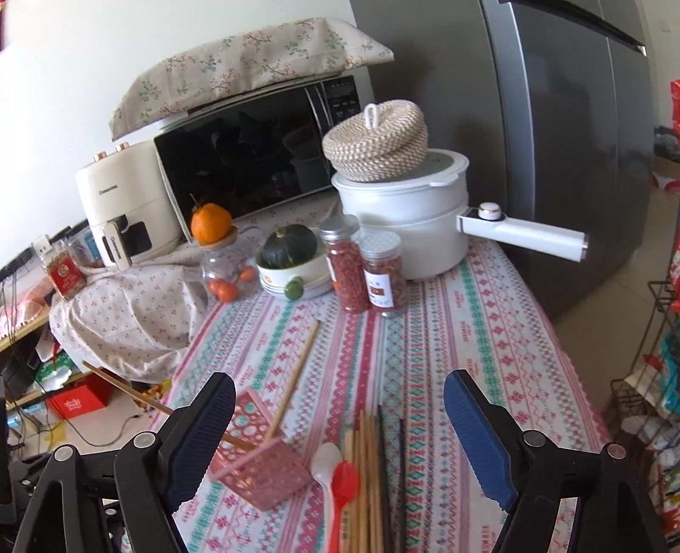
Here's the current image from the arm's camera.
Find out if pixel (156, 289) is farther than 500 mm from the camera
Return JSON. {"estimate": true}
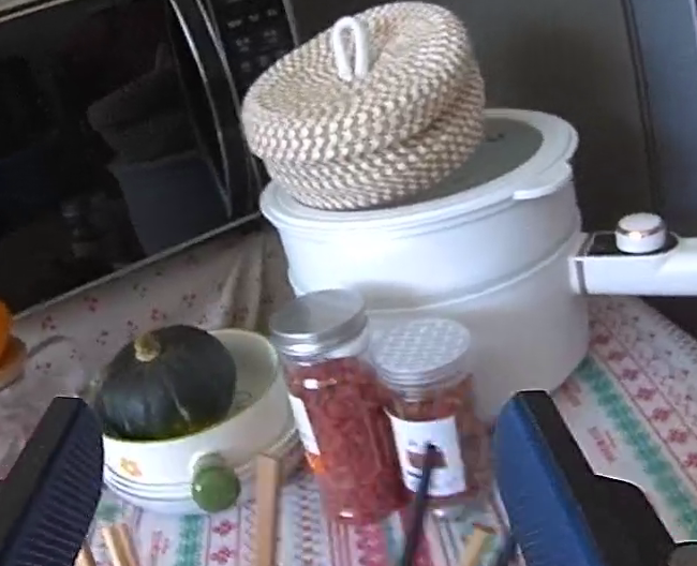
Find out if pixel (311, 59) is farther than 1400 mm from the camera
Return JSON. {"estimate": false}
